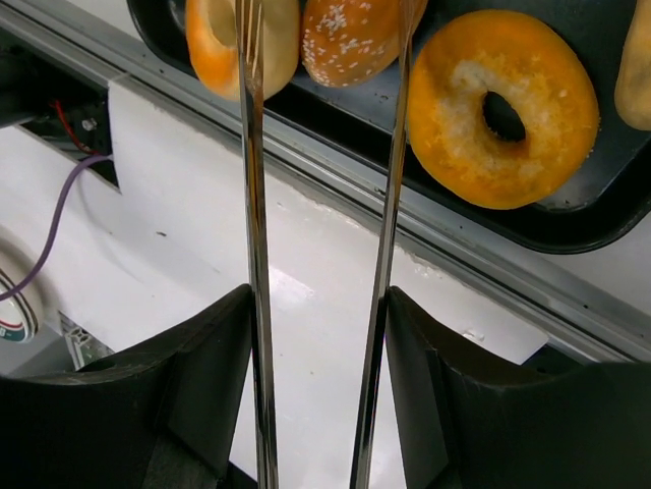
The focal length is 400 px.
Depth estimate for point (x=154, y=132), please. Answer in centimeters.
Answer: Around 34.9 centimeters.
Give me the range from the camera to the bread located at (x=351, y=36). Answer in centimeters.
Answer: Roughly 19.3 centimeters.
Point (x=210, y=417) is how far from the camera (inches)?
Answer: Roughly 3.8 inches from the viewpoint.
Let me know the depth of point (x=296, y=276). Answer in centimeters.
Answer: That's 35.7 centimeters.
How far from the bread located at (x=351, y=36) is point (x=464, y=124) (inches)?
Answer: 2.8 inches
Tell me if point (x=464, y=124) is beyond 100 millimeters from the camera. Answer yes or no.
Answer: yes
